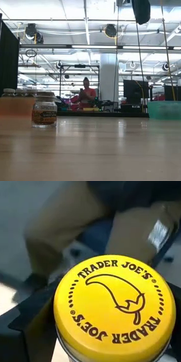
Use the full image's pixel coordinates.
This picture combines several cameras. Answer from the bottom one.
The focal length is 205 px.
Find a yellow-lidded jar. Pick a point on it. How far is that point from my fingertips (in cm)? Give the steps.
Where the fingertips would meet: pixel (109, 293), depth: about 11.0 cm
Yellow-lidded jar: pixel (113, 307), depth: about 7.5 cm
Forward = object depth - fingertip depth = 7.5 - 11.0 = -3.5 cm
Right of the fingertips: about -0.2 cm
Down from the fingertips: about -0.1 cm
Straight-line distance = sqrt(forward^2 + right^2 + down^2) = sqrt((-3.5)^2 + (-0.2)^2 + (-0.1)^2) = 3.5 cm
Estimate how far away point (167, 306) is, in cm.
7.5
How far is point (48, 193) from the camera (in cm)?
190.7
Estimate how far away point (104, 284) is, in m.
0.082
